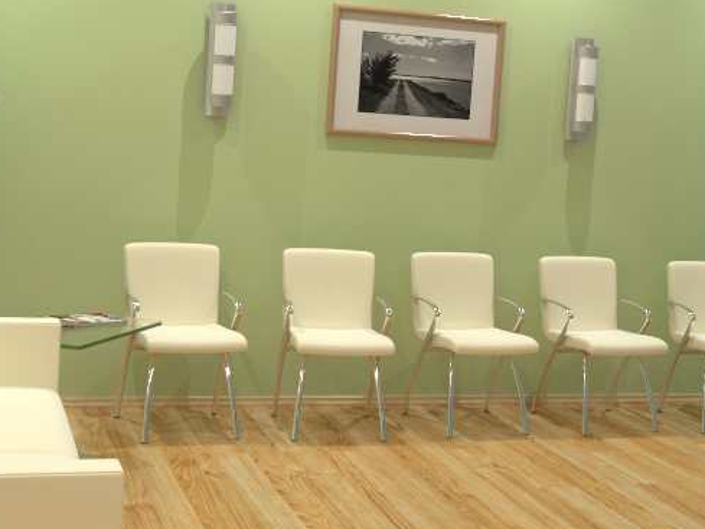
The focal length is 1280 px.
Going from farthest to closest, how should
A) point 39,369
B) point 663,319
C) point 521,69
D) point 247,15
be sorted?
point 663,319 > point 521,69 > point 247,15 > point 39,369

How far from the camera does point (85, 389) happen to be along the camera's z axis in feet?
21.9

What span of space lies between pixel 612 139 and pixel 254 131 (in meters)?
2.11

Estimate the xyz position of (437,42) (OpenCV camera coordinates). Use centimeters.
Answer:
(47, -122, 696)

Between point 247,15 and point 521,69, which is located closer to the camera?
point 247,15

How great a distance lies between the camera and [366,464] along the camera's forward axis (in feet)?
19.4

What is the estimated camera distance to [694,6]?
739cm

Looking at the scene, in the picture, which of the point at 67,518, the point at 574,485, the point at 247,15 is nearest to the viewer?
the point at 67,518

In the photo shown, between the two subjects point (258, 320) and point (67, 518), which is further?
point (258, 320)

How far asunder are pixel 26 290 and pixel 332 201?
5.42 ft

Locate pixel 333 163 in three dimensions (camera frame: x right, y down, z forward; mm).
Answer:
(-100, -545, 6888)

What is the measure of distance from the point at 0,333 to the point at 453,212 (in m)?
3.02

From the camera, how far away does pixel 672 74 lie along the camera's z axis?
7.41m

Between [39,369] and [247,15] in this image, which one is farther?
[247,15]

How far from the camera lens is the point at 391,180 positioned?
6998mm

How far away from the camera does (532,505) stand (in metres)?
5.46

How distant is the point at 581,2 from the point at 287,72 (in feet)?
5.80

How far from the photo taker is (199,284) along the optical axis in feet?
21.5

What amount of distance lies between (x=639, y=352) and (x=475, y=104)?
1.63m

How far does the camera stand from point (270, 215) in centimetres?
683

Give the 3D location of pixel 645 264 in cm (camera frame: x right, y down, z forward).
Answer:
(174, 0, 753)

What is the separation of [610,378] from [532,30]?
2.10m

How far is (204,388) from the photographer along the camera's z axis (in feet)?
22.5
